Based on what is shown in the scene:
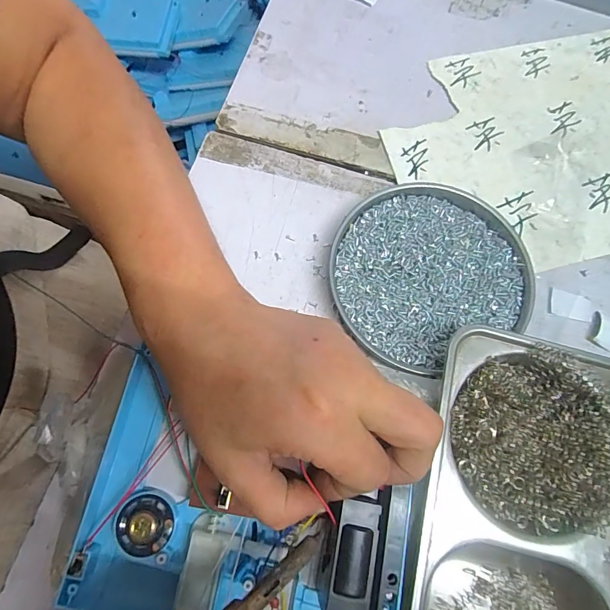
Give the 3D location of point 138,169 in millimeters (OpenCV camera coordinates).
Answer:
(-93, -75, 225)

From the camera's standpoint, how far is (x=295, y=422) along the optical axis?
155 mm

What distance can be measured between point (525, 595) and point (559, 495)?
63mm

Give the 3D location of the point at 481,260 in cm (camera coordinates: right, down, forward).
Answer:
(12.7, -3.2, 29.1)

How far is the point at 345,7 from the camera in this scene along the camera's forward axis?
37.9 centimetres

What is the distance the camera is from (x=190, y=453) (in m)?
0.220

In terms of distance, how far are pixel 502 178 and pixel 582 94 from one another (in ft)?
0.413

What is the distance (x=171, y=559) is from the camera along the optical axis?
8.13 inches

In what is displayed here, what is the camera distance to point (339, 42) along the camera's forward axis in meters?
0.366

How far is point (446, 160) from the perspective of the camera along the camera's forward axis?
0.324 metres

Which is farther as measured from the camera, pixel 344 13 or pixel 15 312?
pixel 344 13

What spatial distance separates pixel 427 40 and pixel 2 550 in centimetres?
52.7

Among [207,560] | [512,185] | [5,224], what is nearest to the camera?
[207,560]

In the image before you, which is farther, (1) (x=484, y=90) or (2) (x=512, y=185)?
(1) (x=484, y=90)

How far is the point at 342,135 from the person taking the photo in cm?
33.1

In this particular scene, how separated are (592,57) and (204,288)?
0.421 meters

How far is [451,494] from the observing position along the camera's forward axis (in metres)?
0.218

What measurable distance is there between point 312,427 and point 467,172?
25.9 centimetres

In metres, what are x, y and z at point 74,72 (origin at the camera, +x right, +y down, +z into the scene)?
(-0.134, -0.135, 0.234)

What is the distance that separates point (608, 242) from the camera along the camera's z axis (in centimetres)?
30.9

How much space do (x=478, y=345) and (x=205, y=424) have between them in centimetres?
16.4

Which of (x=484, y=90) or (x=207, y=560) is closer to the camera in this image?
(x=207, y=560)

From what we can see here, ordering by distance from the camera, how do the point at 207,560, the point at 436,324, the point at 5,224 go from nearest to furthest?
the point at 207,560 → the point at 436,324 → the point at 5,224
